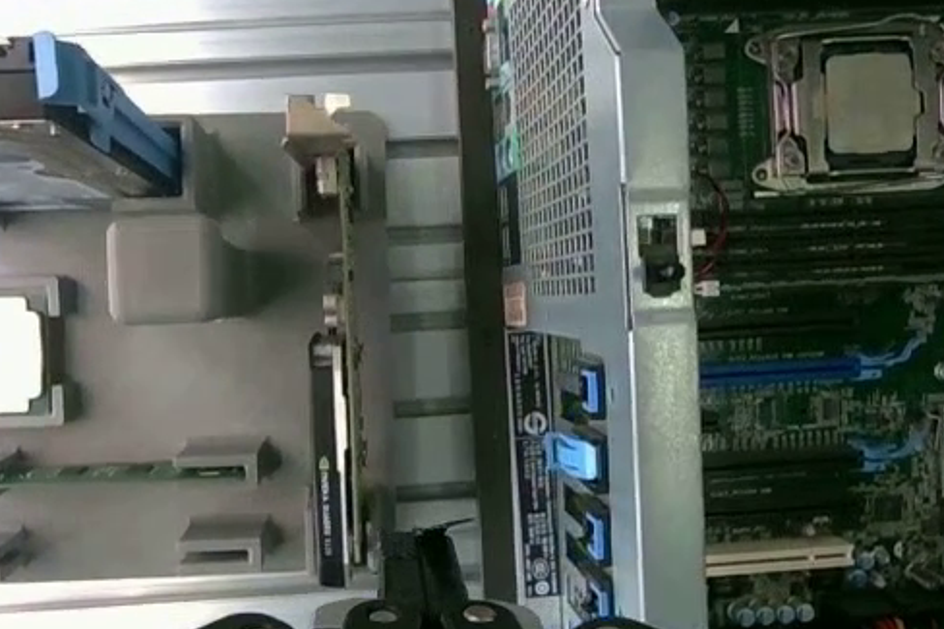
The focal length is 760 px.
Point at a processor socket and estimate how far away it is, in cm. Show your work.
Position in the image: (863, 93)
Opposite edges: (854, 24), (864, 192)
Apparent size = sqrt((864 - 854)^2 + (192 - 24)^2) = 168 px
Actual size: about 7.5 cm
Depth = focal length * actual size / apparent size = 760 * 7.5 / 168 = 33.9 cm
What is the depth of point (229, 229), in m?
0.346
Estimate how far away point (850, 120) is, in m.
0.332
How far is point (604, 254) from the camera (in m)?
0.203
